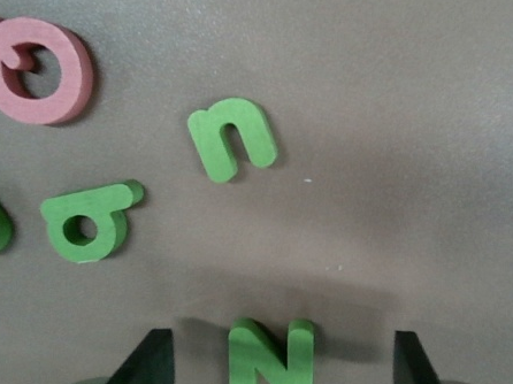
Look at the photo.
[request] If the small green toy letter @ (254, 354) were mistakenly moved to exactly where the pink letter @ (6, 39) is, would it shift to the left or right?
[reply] left
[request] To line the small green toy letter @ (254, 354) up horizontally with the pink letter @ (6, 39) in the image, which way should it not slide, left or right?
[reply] right
